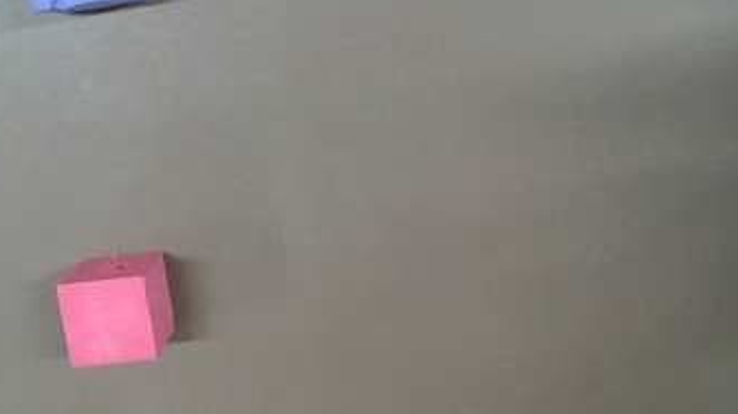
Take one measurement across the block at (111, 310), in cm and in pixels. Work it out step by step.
True span: about 7.2 cm
Edges: (62, 316), (170, 304)
Span in the image = sqrt((170 - 62)^2 + (316 - 304)^2) = 109 px
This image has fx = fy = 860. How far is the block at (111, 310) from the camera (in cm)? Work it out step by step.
Depth = focal length * true span / span in the image = 860 * 7.2 / 109 = 56.8 cm
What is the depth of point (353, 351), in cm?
63.0
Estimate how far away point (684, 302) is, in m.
0.621
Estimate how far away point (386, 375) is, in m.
0.633
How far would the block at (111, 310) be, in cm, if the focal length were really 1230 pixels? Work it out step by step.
Depth = focal length * true span / span in the image = 1230 * 7.2 / 109 = 81.2 cm
